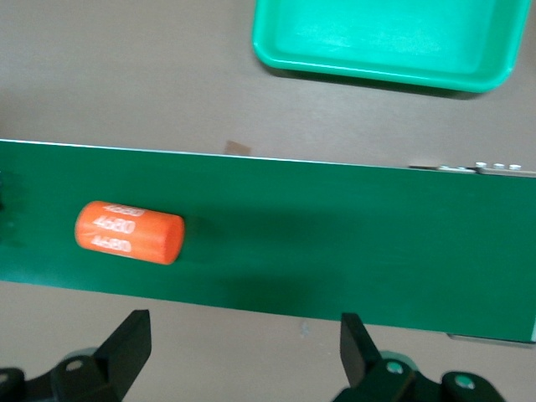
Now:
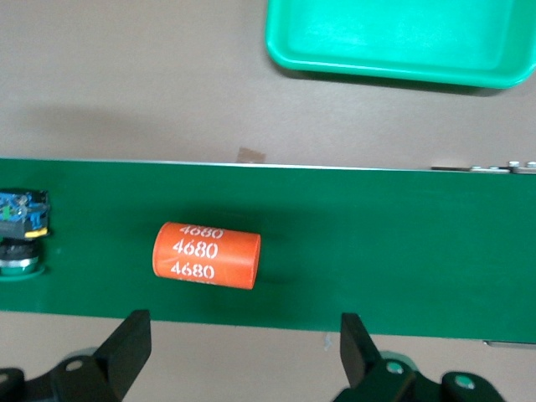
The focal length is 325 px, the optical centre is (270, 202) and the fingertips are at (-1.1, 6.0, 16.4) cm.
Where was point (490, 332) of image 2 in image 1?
[468, 327]
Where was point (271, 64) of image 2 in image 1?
[258, 62]
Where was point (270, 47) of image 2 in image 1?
[256, 46]
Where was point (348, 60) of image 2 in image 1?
[332, 61]
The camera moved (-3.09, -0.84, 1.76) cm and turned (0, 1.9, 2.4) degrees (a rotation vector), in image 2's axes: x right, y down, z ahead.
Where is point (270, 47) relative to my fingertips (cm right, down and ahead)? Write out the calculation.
Same point in image 1: (256, 46)
Lens distortion: small
With the camera's turn undone = (256, 46) rotated by (0, -1.9, -2.4) degrees = (239, 47)
Disparity in x = 239 - 270 = -31 px
Pixels from centre = 239 - 270 = -31 px
Depth = (focal length * move right - pixels from centre * move ahead) / disparity = (325 * (-3.09) - (-31) * 1.76) / (-31) = (-1004.25 - (-54.56)) / (-31) = -949.69 / (-31) = 30.6 cm
Right of the camera ≈ 0.0 cm
Down from the camera ≈ -14.7 cm
Offset = (right, down, depth) - fingertips = (0.0, -14.7, 30.6) - (-1.1, 6.0, 16.4) = (1.1, -20.7, 14.2) cm
Between the fingers? no
